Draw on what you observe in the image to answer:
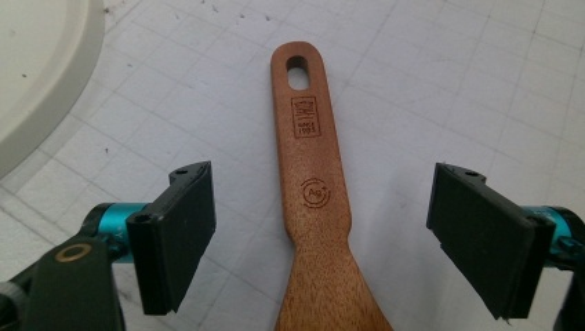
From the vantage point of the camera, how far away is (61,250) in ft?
0.197

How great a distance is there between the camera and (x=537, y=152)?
0.427 ft

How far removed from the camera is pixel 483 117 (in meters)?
0.137

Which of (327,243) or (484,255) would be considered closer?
(484,255)

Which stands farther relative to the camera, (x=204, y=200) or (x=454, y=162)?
(x=454, y=162)

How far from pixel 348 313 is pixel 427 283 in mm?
33

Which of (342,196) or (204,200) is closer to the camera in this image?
(204,200)

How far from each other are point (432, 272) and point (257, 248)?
66 mm

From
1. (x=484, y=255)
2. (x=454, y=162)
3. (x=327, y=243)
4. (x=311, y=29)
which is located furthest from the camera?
(x=311, y=29)

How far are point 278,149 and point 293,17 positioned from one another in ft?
0.272

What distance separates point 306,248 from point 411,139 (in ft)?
0.223

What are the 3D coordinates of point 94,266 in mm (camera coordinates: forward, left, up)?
(55, 37, -19)

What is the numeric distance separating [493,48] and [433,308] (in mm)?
133

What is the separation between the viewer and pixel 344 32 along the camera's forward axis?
6.23 inches

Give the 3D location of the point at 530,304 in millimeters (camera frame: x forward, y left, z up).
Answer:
(64, -52, -30)

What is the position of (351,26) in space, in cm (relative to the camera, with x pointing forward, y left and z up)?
(16.0, -3.1, 7.4)

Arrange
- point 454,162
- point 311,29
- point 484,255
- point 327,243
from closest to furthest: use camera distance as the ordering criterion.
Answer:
point 484,255, point 327,243, point 454,162, point 311,29

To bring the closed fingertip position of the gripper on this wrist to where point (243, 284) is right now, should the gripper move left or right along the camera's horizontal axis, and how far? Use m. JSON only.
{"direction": "left", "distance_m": 0.028}

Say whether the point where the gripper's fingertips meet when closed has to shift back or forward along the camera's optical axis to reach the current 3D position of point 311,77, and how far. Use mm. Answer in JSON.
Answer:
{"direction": "forward", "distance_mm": 24}

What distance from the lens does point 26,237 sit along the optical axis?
11.5 centimetres

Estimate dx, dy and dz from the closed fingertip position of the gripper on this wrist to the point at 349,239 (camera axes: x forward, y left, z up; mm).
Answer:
(2, -12, -21)

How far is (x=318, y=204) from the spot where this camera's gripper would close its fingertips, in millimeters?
8

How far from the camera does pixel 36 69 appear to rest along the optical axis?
0.444ft

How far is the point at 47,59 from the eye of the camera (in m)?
0.138

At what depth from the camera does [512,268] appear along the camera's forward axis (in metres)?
0.063

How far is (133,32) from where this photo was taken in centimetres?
15.8

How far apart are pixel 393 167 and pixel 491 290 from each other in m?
0.065
